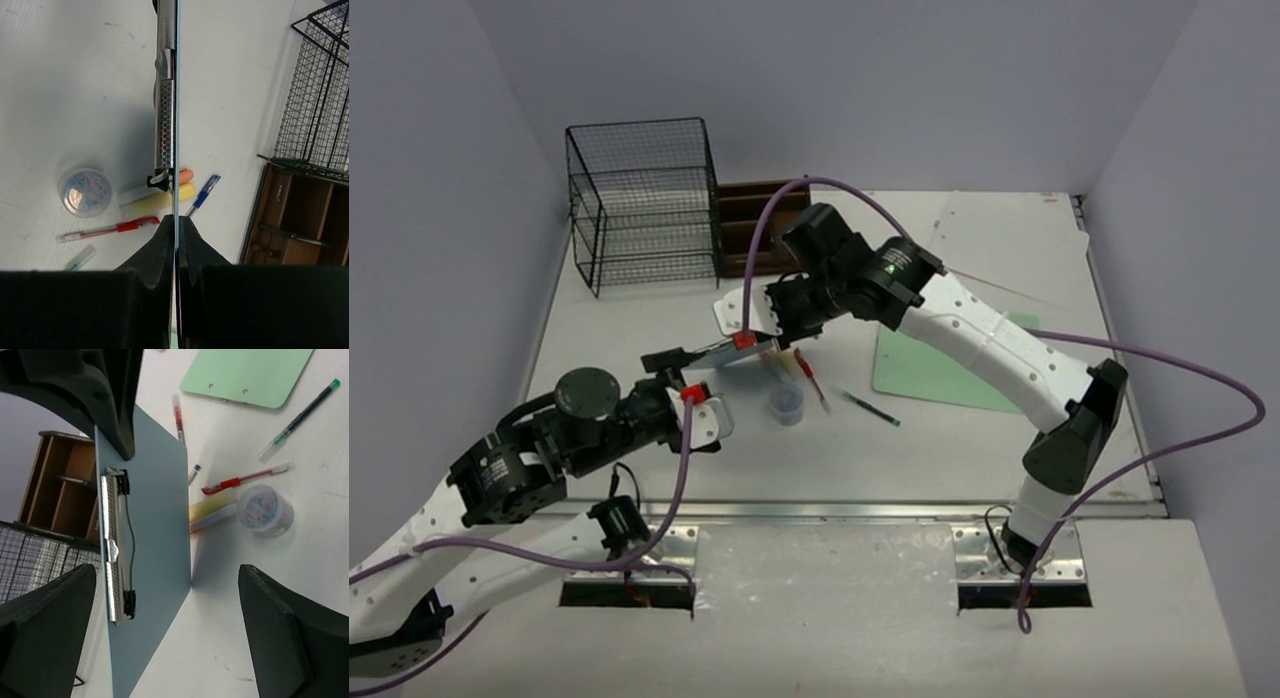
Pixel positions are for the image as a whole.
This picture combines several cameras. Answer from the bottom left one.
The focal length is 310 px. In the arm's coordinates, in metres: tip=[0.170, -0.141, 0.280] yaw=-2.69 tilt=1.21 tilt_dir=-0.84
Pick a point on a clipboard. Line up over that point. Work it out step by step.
Clipboard: at (151, 540)
Going straight down, the gripper lands at: (313, 594)
Error right in the picture ≈ -0.076 m
Error up in the picture ≈ 0.039 m
Picture right, in the arm's axes = (cos(yaw), sin(yaw)) = (cos(-2.69), sin(-2.69)) = (-0.900, -0.436)
Picture up, in the arm's axes = (-sin(yaw), cos(yaw)) = (0.436, -0.900)
Move = error right × picture right + error up × picture up = -0.076 × (-0.900, -0.436) + 0.039 × (0.436, -0.900) = (0.085, -0.002) m
Target = tip + move = (0.170, -0.141) + (0.085, -0.002) = (0.255, -0.143) m
Length of the move = √(0.085² + (-0.002)²) = 0.085 m
Already lined up (within 0.02 m)? 0.085 ≥ 0.02, so no
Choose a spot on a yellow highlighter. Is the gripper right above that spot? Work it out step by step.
Yellow highlighter: at (212, 510)
Going straight down, the gripper lands at: (313, 594)
Error right in the picture ≈ -0.134 m
Error up in the picture ≈ 0.133 m
Picture right, in the arm's axes = (cos(yaw), sin(yaw)) = (cos(-2.69), sin(-2.69)) = (-0.900, -0.436)
Picture up, in the arm's axes = (-sin(yaw), cos(yaw)) = (0.436, -0.900)
Move = error right × picture right + error up × picture up = -0.134 × (-0.900, -0.436) + 0.133 × (0.436, -0.900) = (0.179, -0.061) m
Target = tip + move = (0.170, -0.141) + (0.179, -0.061) = (0.349, -0.202) m
Length of the move = √(0.179² + (-0.061)²) = 0.189 m
Lined up (within 0.02 m)? 0.189 ≥ 0.02, so no
